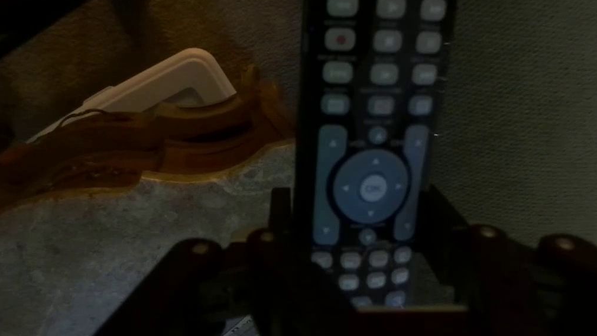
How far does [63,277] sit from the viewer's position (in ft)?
1.27

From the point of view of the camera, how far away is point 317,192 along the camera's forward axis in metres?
0.15

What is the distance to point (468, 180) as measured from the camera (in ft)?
0.98

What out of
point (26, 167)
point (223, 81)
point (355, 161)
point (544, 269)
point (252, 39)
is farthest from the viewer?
point (252, 39)

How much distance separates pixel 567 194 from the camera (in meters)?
0.30

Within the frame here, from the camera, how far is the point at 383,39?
134mm

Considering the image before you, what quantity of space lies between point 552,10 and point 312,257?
21.4cm

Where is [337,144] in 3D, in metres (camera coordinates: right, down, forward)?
(0.012, -0.008, 0.142)

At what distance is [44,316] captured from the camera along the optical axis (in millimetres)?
394

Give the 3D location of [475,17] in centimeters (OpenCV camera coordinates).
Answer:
(10.4, -8.9, 25.8)

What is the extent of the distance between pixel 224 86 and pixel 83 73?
1.037ft

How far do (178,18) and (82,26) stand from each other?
0.19m

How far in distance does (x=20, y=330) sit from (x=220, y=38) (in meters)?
0.66

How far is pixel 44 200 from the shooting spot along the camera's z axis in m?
0.36

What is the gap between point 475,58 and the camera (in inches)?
10.52

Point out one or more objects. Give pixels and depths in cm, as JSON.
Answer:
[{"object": "armrest fabric", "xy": [545, 87], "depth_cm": 27.3}, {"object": "remote", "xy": [373, 177], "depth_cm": 14.7}]

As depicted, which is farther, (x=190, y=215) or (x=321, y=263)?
(x=190, y=215)

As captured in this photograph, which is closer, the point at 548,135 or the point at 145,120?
the point at 548,135
